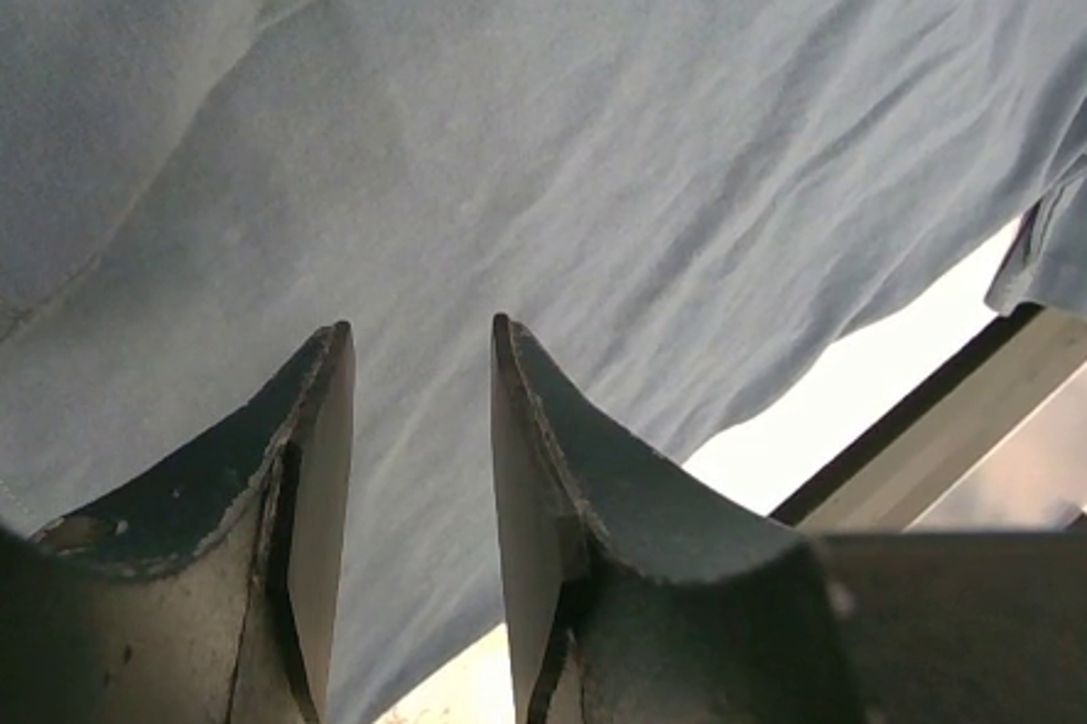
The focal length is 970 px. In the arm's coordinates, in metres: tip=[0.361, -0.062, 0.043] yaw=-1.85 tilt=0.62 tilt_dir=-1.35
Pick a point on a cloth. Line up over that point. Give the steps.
Cloth: at (131, 8)
Where the gripper would land: (312, 232)
Offset right in the picture ≈ -0.026 m
Offset up in the picture ≈ 0.050 m
Picture right, in the arm's axes = (cos(yaw), sin(yaw)) = (cos(-1.85), sin(-1.85)) = (-0.276, -0.961)
Picture up, in the arm's axes = (-sin(yaw), cos(yaw)) = (0.961, -0.276)
Move = offset right × picture right + offset up × picture up = -0.026 × (-0.276, -0.961) + 0.050 × (0.961, -0.276) = (0.055, 0.011) m
Goal = tip + move = (0.361, -0.062) + (0.055, 0.011) = (0.416, -0.051) m
Length of the move = √(0.055² + 0.011²) = 0.056 m
Already lined up (within 0.02 m)? 0.056 ≥ 0.02, so no
